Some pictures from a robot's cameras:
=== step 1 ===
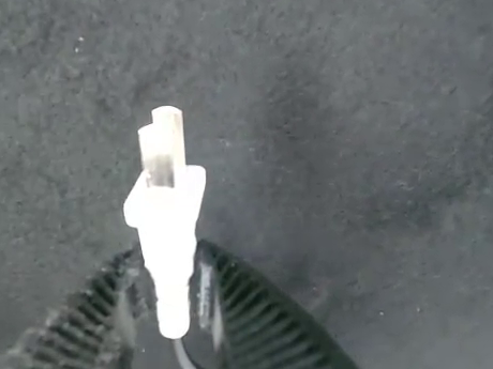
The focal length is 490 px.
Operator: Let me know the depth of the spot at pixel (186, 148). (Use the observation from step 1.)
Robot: 156 mm
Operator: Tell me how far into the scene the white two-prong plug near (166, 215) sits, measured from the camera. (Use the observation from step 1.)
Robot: 106 mm
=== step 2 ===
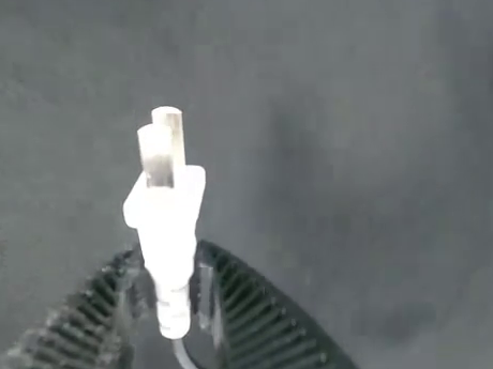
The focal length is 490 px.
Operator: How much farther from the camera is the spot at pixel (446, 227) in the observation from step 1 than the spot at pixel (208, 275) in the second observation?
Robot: 66 mm
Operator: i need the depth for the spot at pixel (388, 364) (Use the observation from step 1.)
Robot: 208 mm
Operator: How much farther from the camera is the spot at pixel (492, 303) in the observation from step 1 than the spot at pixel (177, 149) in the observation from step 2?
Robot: 96 mm
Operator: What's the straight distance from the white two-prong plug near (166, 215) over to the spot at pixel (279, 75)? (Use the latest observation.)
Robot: 76 mm
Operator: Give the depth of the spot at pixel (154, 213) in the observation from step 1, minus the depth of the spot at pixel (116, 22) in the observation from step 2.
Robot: -40 mm
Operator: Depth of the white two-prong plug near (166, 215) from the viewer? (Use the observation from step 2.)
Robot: 106 mm
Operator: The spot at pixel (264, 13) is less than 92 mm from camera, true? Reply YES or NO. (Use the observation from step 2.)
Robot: NO
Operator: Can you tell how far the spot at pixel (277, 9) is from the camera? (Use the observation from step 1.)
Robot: 144 mm
